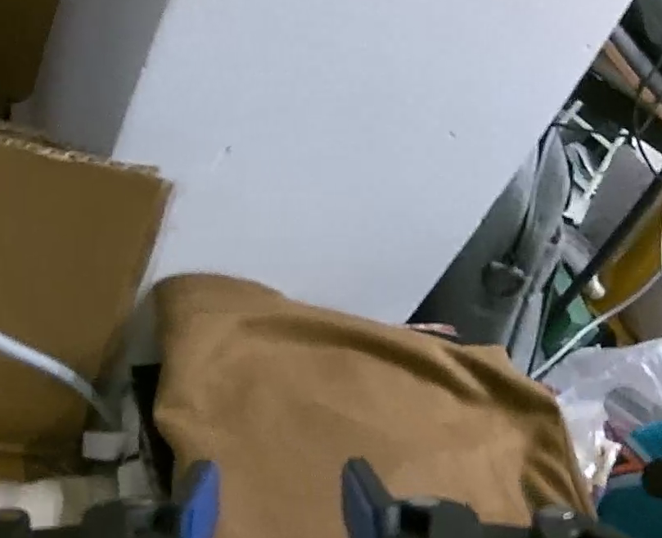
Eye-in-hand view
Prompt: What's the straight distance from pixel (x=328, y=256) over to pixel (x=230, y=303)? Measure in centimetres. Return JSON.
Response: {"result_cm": 7.2}

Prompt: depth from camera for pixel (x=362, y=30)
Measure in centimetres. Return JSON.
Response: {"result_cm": 25.9}

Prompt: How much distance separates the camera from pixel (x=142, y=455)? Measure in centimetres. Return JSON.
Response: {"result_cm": 26.6}

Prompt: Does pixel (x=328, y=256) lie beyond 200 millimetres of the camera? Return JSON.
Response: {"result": true}

